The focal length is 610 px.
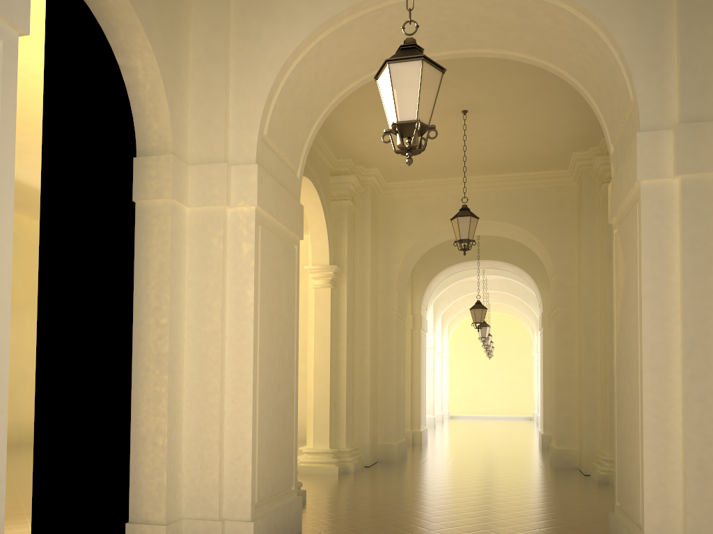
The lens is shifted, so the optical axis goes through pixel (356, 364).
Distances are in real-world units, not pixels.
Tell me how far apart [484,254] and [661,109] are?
13229 mm

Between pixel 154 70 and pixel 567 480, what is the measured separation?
9.80m

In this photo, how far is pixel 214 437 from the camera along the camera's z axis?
605cm

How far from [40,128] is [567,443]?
12.6 meters

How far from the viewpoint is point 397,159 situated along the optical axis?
12933 millimetres

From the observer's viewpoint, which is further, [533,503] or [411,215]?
[411,215]

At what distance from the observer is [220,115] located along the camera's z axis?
617 centimetres

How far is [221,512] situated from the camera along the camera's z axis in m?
6.08

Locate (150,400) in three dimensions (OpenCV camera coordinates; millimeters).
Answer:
(-1997, 356, 5899)

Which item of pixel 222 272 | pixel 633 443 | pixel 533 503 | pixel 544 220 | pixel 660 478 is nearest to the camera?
pixel 660 478

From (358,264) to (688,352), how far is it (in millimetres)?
9235

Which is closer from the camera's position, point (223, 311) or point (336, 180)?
point (223, 311)

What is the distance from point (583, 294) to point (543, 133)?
3.28 meters

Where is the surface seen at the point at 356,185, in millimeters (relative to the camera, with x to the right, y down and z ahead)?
(7, -3855, 13126)

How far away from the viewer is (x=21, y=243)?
17799mm

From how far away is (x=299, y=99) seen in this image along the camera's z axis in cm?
675

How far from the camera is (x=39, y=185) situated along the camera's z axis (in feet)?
49.7

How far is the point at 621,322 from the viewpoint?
619 cm

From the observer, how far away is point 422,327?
19.0m

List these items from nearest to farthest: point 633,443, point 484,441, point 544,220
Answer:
point 633,443 < point 544,220 < point 484,441

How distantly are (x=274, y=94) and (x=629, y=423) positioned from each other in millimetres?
4855

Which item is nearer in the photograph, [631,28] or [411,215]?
[631,28]

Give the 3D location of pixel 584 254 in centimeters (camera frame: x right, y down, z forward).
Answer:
(469, -225, 1253)
